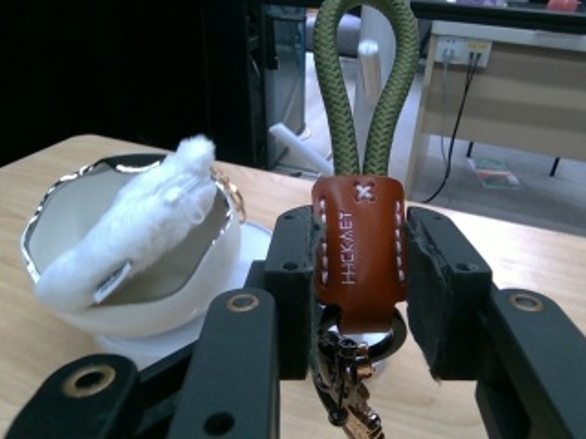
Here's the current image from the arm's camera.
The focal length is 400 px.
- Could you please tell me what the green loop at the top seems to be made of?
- The green loop seems to be made of braided cord.
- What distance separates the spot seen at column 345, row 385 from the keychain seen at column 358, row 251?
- Approximately 3.1 centimetres
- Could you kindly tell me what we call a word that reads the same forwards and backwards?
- A word that reads the same forwards and backwards is called a palindrome.
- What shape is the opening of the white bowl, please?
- Roughly round, with a wavy rim.
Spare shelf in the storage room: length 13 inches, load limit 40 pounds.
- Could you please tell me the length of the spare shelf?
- The spare shelf is 13 inches long.
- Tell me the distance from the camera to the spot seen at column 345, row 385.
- Approximately 9.1 centimetres
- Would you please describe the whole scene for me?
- A dark gripper is holding a brown strap with a green cord loop and metal hardware above a light wooden table. To the left, a fluffy white item rests in a white bowl with a shiny, wavy rim. Behind the table there is a grey floor, another desk and a power outlet with a black cable.
